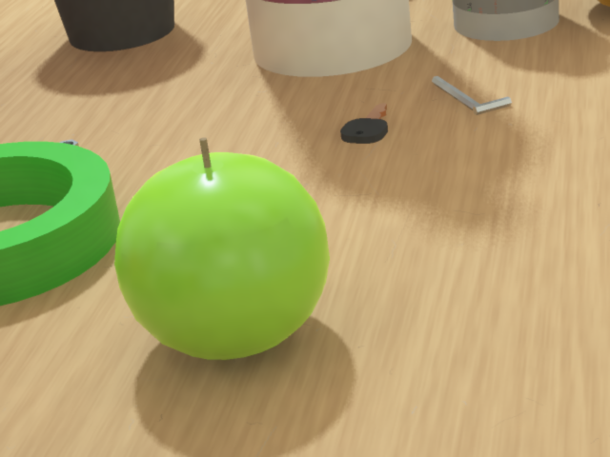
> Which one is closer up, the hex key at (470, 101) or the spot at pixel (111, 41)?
the hex key at (470, 101)
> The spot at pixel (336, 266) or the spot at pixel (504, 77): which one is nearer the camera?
the spot at pixel (336, 266)
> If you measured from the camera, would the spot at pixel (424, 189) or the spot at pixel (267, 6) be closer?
the spot at pixel (424, 189)
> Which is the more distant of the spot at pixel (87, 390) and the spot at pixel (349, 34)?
the spot at pixel (349, 34)
